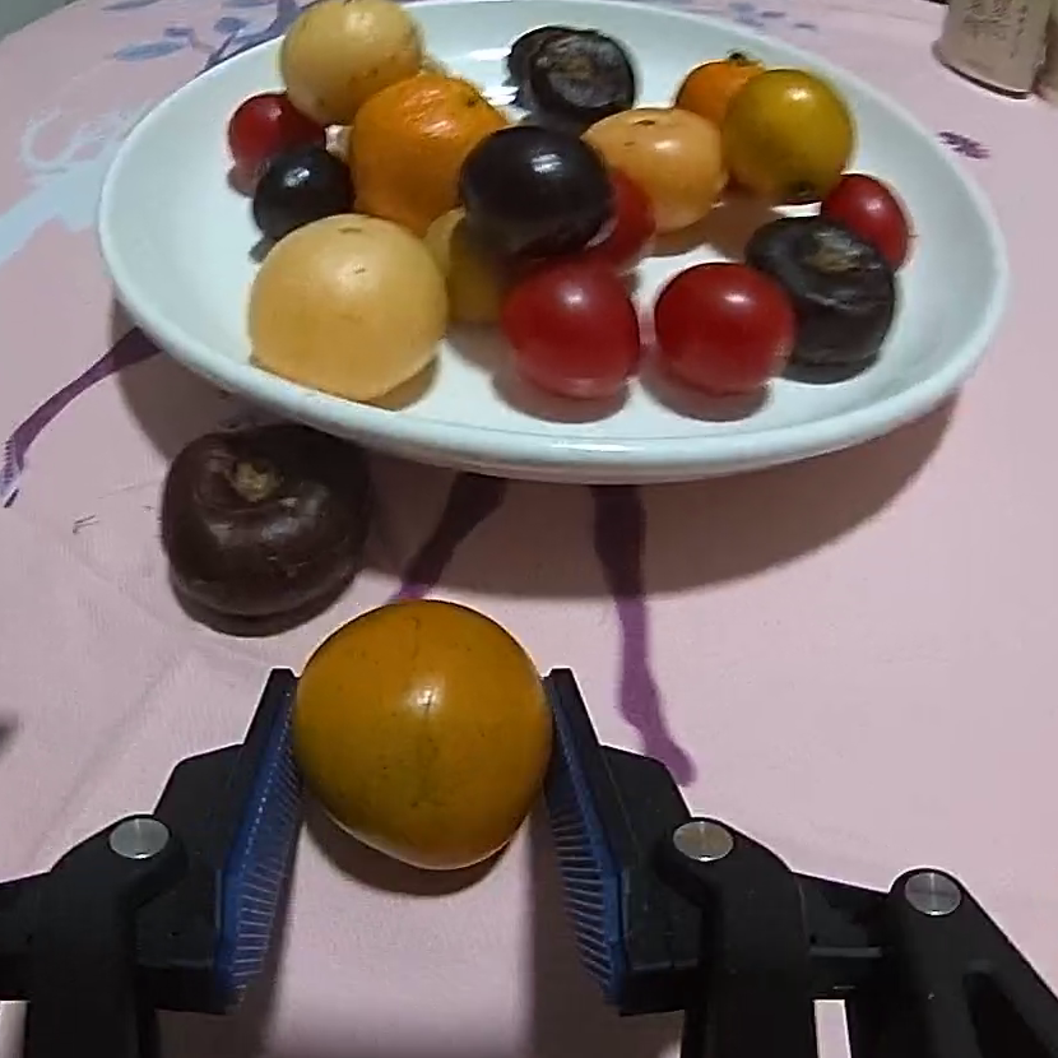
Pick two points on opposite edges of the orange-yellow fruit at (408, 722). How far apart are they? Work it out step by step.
Actual size ~ 3.7 cm
Edge pixels: (302, 669), (541, 788)
Size in pixels = sqrt((541 - 302)**2 + (788 - 669)**2) = 267 px
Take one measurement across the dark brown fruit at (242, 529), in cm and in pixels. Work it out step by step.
Actual size ~ 4.1 cm
Edge pixels: (159, 529), (371, 529)
Size in pixels = 371 - 159 = 212 px
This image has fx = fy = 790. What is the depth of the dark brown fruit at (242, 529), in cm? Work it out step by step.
Distance = focal length * actual size / size in pixels = 790 * 4.1 / 212 = 15.3 cm
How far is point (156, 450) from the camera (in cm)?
18.0
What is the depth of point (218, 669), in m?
0.142
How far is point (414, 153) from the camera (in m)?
0.181
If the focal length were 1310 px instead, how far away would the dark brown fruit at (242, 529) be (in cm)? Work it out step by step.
Distance = focal length * actual size / size in pixels = 1310 * 4.1 / 212 = 25.3 cm
